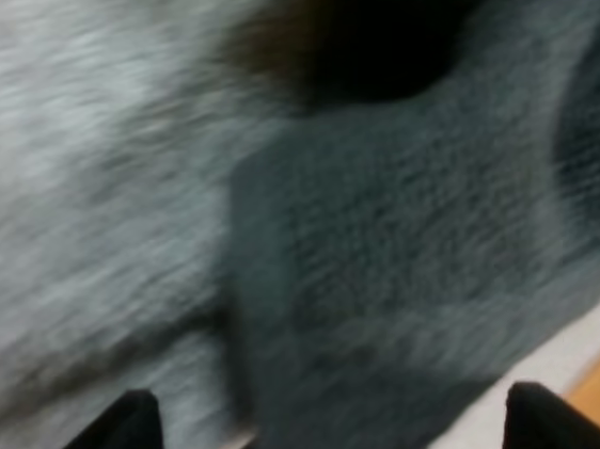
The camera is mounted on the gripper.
Q: distance between the spot at pixel (x=548, y=375) and the spot at pixel (x=246, y=144)?
1: 3 inches 2: 2 inches 3: 8 inches 4: 4 inches
-> 3: 8 inches
Q: distance between the spot at pixel (x=223, y=99) and the spot at pixel (x=562, y=346)?
1: 8 inches 2: 5 inches
-> 1: 8 inches
Q: distance between the spot at pixel (x=141, y=80) and the spot at pixel (x=273, y=66) (inches)? No need to be exact.
-> 1 inch.
